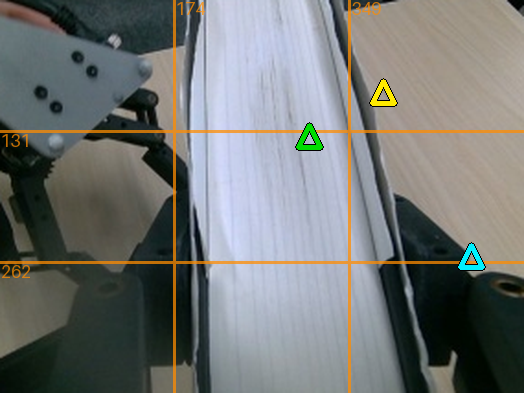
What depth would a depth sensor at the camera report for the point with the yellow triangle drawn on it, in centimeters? 37.6 centimeters
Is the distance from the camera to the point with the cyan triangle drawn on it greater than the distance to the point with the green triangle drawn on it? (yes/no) yes
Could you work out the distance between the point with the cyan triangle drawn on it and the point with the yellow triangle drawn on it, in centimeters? 16.5 centimeters
